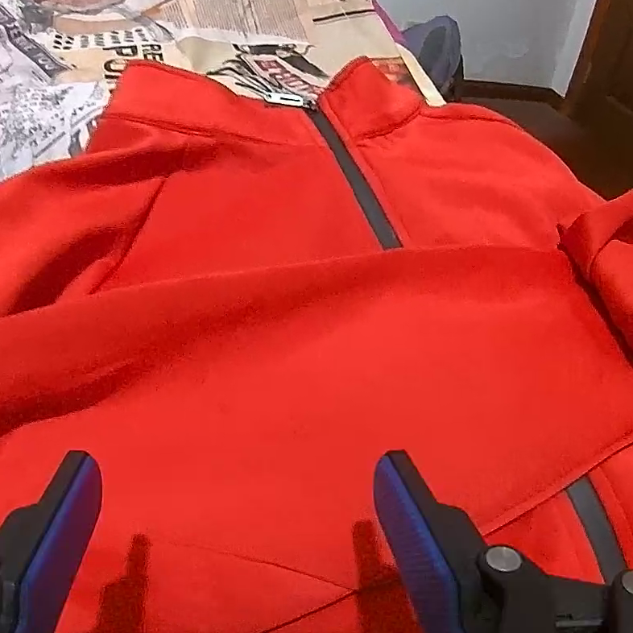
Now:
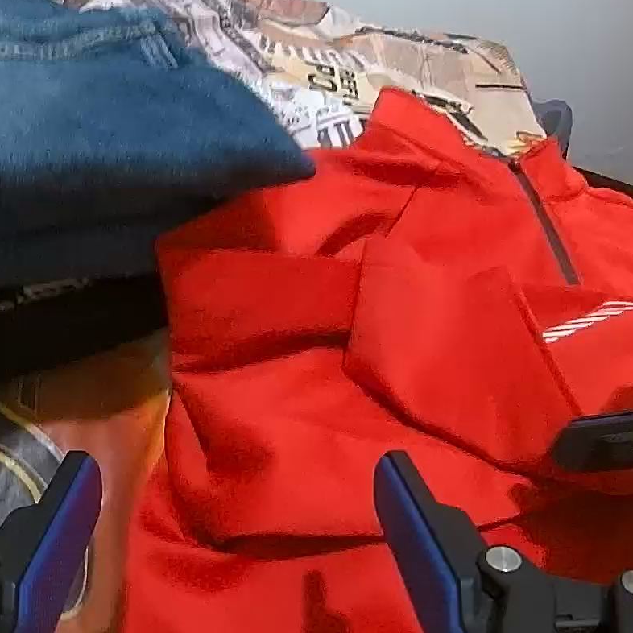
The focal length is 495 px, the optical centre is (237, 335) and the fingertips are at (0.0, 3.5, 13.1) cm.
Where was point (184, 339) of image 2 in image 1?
out of view
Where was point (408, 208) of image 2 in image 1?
[154, 208]
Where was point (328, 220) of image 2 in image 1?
[30, 262]
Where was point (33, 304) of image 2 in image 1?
out of view
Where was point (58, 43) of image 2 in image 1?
out of view
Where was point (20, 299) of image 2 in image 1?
out of view
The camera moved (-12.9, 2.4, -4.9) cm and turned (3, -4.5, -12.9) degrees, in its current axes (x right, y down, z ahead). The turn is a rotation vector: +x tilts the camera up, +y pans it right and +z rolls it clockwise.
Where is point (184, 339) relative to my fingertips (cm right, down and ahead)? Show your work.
Same point in image 1: out of view, so can't triangulate
Estimated depth ~ 24.1 cm
Right of the camera = (x - centre x) * depth / focal length = (184 - 237) * 24.1 / 495 = -2.6 cm
Down from the camera = (y - centre y) * depth / focal length = (339 - 335) * 24.1 / 495 = 0.2 cm
Offset = (right, down, depth) - fingertips = (-2.6, 0.2, 24.1) - (0.0, 3.5, 13.1) = (-2.6, -3.3, 11.0) cm
Would closing now pinch that exact spot? no
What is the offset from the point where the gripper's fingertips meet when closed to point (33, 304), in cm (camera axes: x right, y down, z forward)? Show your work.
Same point in image 1: out of view, so can't triangulate
Estimated depth ~ 25.0 cm
Right of the camera ~ -11.0 cm
Down from the camera ~ -1.6 cm
Offset = (right, down, depth) - fingertips = (-11.0, -1.6, 25.0) - (0.0, 3.5, 13.1) = (-11.0, -5.1, 11.9) cm
Would closing now pinch that exact spot? no
